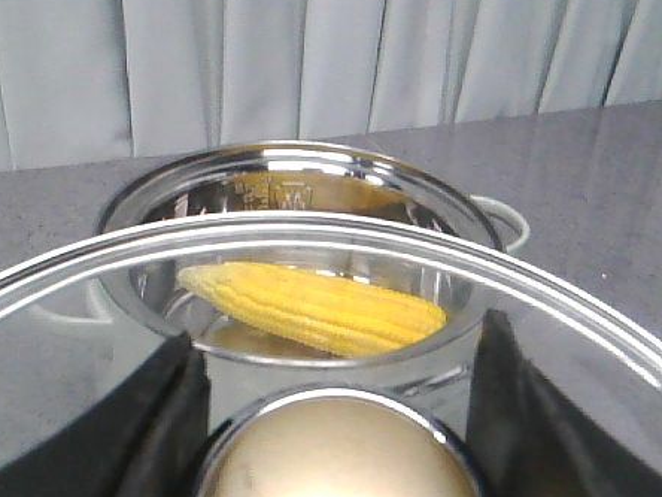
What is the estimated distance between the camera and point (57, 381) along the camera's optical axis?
1.556 ft

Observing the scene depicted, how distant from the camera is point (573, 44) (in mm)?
952

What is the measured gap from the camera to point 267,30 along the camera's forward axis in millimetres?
760

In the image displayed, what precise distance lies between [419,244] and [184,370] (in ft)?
0.351

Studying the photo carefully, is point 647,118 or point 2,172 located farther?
point 647,118

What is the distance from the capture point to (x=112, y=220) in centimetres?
43.1

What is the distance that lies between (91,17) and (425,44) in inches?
14.90

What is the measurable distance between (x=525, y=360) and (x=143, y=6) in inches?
25.82

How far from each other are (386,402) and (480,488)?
17mm

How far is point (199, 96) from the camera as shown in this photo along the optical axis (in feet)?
2.521

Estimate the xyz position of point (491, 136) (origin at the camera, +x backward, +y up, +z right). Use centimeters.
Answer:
(-91.4, 14.1, 20.2)

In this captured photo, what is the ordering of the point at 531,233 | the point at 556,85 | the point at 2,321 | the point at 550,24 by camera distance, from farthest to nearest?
1. the point at 556,85
2. the point at 550,24
3. the point at 531,233
4. the point at 2,321

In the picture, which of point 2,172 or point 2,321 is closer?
point 2,321

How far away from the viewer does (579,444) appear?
88 millimetres

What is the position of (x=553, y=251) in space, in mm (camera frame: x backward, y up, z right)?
(-689, -3, 212)

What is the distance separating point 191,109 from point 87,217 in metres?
0.172

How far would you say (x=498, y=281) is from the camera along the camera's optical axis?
0.195m

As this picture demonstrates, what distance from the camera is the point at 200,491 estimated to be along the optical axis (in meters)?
0.094

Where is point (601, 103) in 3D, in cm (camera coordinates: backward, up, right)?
(-104.6, 20.9, 39.2)

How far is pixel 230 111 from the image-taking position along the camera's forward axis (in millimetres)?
796

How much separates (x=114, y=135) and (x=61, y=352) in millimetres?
327

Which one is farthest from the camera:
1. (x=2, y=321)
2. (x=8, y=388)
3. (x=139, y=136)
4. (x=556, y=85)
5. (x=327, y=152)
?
(x=556, y=85)

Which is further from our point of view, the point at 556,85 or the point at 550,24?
the point at 556,85
